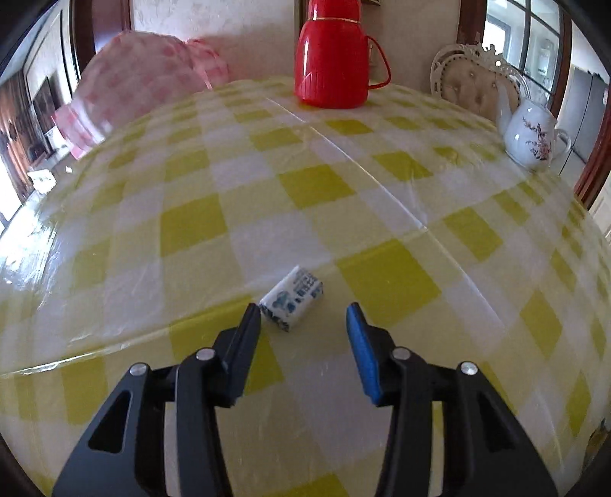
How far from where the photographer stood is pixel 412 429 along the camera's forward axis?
0.141 ft

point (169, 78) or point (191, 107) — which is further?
point (169, 78)

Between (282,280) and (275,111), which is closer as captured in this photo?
(282,280)

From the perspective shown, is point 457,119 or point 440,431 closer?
point 440,431

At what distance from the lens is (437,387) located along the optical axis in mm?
62

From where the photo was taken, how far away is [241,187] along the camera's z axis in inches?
8.09

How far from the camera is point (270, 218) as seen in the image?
0.589 feet

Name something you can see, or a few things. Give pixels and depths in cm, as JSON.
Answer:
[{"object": "small white-and-blue snack packet", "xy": [293, 297], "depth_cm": 12.6}, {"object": "red thermos jug", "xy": [331, 57], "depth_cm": 29.1}, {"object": "yellow-checked tablecloth", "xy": [313, 191], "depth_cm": 20.1}, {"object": "pink checked cover", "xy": [141, 91], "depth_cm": 56.5}]

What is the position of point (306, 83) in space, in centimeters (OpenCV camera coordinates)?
(0.2, -29.7, 34.0)

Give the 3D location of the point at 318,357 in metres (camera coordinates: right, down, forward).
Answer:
(0.007, 0.056, 0.115)

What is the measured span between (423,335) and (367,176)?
0.519ft

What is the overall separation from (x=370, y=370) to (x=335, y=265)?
0.086 metres

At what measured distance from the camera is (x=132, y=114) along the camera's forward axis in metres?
0.576

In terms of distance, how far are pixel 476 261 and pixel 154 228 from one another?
27.3 cm

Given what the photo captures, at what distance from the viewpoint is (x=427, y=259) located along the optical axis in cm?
15.6

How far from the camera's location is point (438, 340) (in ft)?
0.389

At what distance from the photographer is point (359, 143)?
26.7cm

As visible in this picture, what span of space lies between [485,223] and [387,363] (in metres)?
0.201
